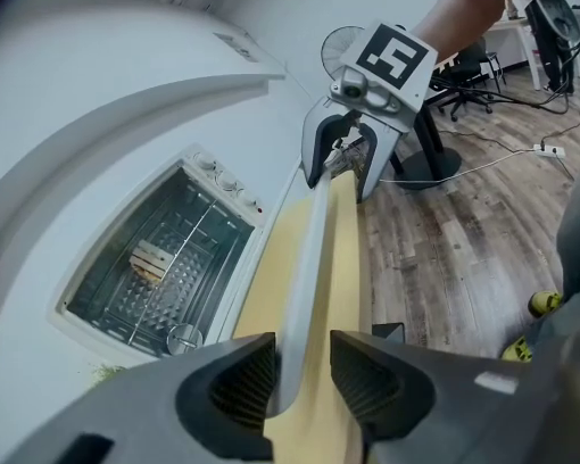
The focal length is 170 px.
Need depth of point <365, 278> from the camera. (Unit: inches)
Depth: 6.9 inches.
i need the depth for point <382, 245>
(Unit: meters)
1.027 meters, roughly.
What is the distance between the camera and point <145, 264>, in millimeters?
Approximately 311 millimeters.
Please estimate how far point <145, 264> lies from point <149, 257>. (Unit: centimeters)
My estimate is 1.8 centimeters.
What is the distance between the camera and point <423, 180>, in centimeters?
Somewhere near 106.0 centimeters.
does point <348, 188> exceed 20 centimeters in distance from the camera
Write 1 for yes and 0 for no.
1
